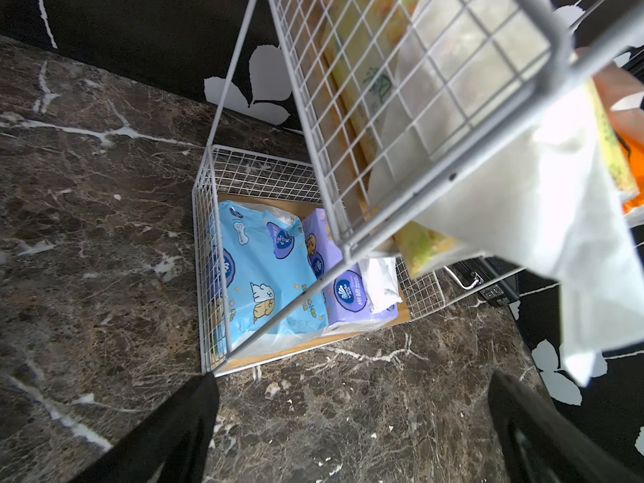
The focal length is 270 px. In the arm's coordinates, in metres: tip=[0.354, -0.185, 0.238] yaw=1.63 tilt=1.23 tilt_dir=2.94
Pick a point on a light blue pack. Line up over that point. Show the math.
Light blue pack: pixel (264, 267)
Going straight down, the gripper lands at: (209, 434)
Error right in the picture ~ -0.004 m
Error up in the picture ~ 0.123 m
Picture right, in the arm's axes = (cos(yaw), sin(yaw)) = (cos(1.63), sin(1.63)) = (-0.059, 0.998)
Picture up, in the arm's axes = (-sin(yaw), cos(yaw)) = (-0.998, -0.059)
Move = error right * picture right + error up * picture up = -0.004 * (-0.059, 0.998) + 0.123 * (-0.998, -0.059) = (-0.123, -0.011) m
Goal = tip + move = (0.354, -0.185) + (-0.123, -0.011) = (0.231, -0.196) m
Length of the move = sqrt((-0.123)**2 + (-0.011)**2) = 0.123 m
Lined up to begin with (within 0.02 m)? 0.123 >= 0.02, so no
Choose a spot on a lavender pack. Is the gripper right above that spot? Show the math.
Lavender pack: pixel (343, 289)
Going straight down, the gripper lands at: (209, 434)
Error right in the picture ~ 0.081 m
Error up in the picture ~ 0.121 m
Picture right, in the arm's axes = (cos(yaw), sin(yaw)) = (cos(1.63), sin(1.63)) = (-0.059, 0.998)
Picture up, in the arm's axes = (-sin(yaw), cos(yaw)) = (-0.998, -0.059)
Move = error right * picture right + error up * picture up = 0.081 * (-0.059, 0.998) + 0.121 * (-0.998, -0.059) = (-0.126, 0.074) m
Goal = tip + move = (0.354, -0.185) + (-0.126, 0.074) = (0.228, -0.111) m
Length of the move = sqrt((-0.126)**2 + 0.074**2) = 0.146 m
Lined up (within 0.02 m)? 0.146 >= 0.02, so no
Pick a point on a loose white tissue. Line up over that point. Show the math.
Loose white tissue: pixel (585, 234)
Going straight down, the gripper lands at: (209, 434)
Error right in the picture ~ 0.007 m
Error up in the picture ~ 0.017 m
Picture right, in the arm's axes = (cos(yaw), sin(yaw)) = (cos(1.63), sin(1.63)) = (-0.059, 0.998)
Picture up, in the arm's axes = (-sin(yaw), cos(yaw)) = (-0.998, -0.059)
Move = error right * picture right + error up * picture up = 0.007 * (-0.059, 0.998) + 0.017 * (-0.998, -0.059) = (-0.017, 0.006) m
Goal = tip + move = (0.354, -0.185) + (-0.017, 0.006) = (0.337, -0.179) m
Length of the move = sqrt((-0.017)**2 + 0.006**2) = 0.018 m
Lined up to begin with (within 0.02 m)? 0.018 < 0.02, so yes
